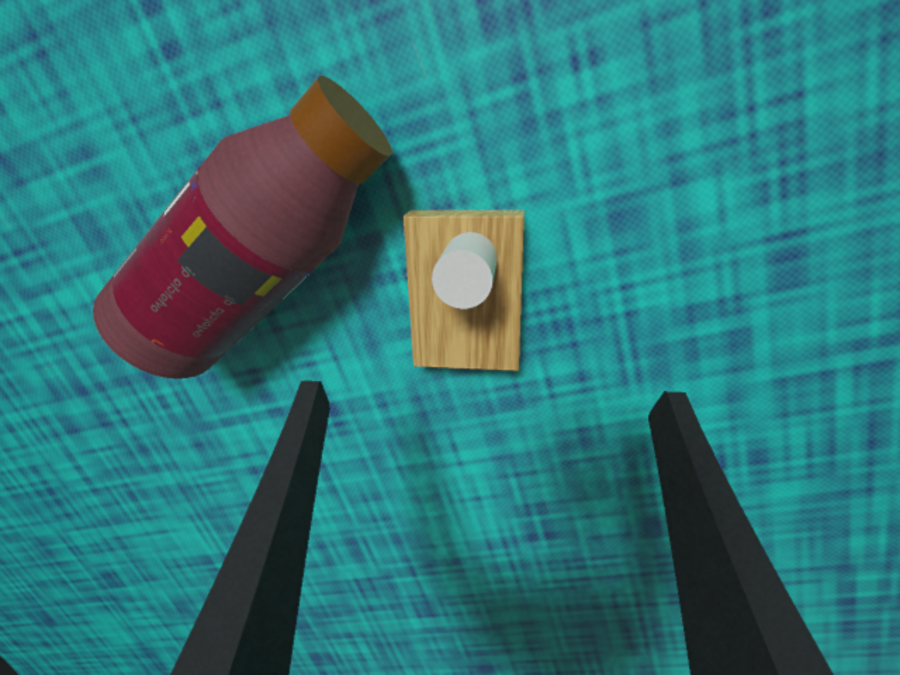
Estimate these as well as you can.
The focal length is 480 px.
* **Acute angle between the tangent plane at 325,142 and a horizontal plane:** 7°
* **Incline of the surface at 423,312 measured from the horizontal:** 0°
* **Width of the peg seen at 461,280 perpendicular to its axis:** 0.019 m
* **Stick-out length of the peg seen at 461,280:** 0.025 m
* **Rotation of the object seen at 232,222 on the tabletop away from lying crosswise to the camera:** 41°
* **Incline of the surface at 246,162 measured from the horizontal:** 37°
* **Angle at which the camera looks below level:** 64°
